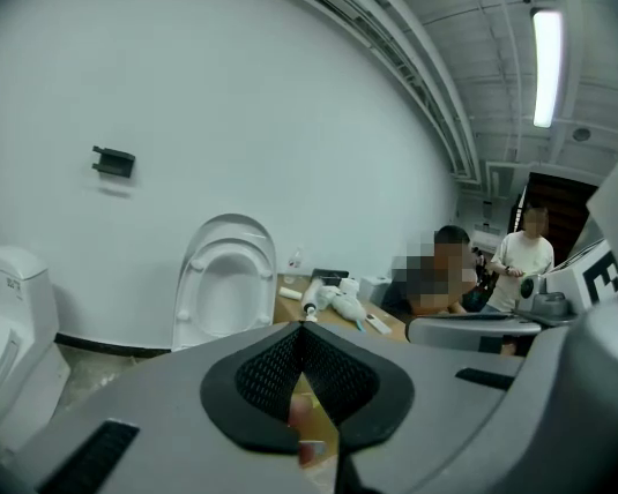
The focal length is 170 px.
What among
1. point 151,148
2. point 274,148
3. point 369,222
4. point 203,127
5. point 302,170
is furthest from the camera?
point 369,222

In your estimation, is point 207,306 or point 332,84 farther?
point 332,84

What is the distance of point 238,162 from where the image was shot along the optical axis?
743 mm

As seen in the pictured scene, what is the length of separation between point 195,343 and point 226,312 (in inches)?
6.77

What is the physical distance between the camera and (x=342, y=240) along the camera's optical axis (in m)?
1.271

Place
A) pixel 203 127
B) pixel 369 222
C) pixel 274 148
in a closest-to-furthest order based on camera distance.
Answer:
pixel 203 127 < pixel 274 148 < pixel 369 222

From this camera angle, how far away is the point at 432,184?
1.995 metres

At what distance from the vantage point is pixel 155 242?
630mm

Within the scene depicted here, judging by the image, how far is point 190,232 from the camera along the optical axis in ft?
2.329

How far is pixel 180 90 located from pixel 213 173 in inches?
16.94

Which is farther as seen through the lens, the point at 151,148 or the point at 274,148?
the point at 274,148

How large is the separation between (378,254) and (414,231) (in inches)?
29.86

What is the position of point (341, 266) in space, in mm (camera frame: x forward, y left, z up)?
(1341, -251, -149)

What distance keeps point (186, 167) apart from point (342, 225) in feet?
3.316

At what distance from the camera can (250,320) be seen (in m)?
0.682

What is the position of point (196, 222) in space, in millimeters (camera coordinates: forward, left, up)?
(717, 522, 111)

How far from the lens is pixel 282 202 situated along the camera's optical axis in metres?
0.933

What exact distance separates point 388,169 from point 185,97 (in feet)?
5.006

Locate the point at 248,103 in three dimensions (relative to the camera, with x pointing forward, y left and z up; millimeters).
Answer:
(670, 292, 709)

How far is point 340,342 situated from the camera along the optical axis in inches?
3.30

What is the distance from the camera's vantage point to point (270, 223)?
3.055 feet

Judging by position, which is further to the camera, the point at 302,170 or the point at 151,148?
the point at 302,170

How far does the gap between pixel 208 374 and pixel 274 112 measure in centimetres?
103.7
